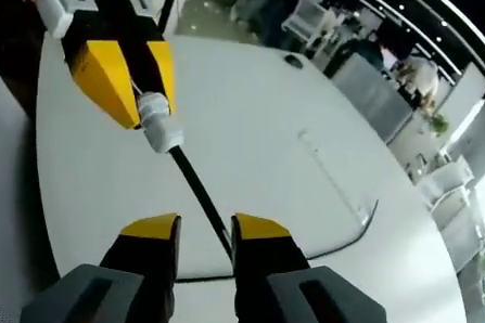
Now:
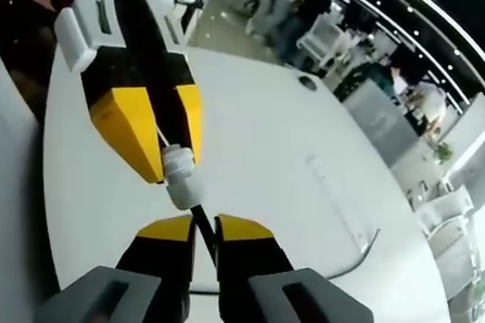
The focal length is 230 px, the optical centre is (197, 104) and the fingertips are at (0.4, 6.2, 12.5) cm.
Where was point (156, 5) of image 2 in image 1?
out of view
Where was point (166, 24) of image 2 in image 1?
out of view
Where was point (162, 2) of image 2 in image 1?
out of view
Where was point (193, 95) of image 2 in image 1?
[164, 50]
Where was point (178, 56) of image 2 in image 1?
[147, 19]
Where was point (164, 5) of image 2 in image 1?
out of view
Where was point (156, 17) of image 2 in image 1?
out of view
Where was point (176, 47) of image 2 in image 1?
[144, 11]
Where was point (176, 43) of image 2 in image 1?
[144, 8]
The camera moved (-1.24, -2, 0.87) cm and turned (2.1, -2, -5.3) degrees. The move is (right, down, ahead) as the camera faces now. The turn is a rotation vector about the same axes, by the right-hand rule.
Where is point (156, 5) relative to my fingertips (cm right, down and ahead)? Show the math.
Same point in image 1: out of view, so can't triangulate
Depth ≈ 13.8 cm
Right of the camera ≈ -2.7 cm
Down from the camera ≈ -6.4 cm
Offset = (right, down, depth) - fingertips = (-2.7, -6.4, 13.8) - (0.4, 6.2, 12.5) = (-3.1, -12.6, 1.3) cm
Between the fingers? no
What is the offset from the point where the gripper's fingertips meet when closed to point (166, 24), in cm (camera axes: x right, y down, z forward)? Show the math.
Same point in image 1: out of view, so can't triangulate
Depth ≈ 14.0 cm
Right of the camera ≈ -2.0 cm
Down from the camera ≈ -5.1 cm
Offset = (right, down, depth) - fingertips = (-2.0, -5.1, 14.0) - (0.4, 6.2, 12.5) = (-2.4, -11.3, 1.5) cm
Between the fingers? no
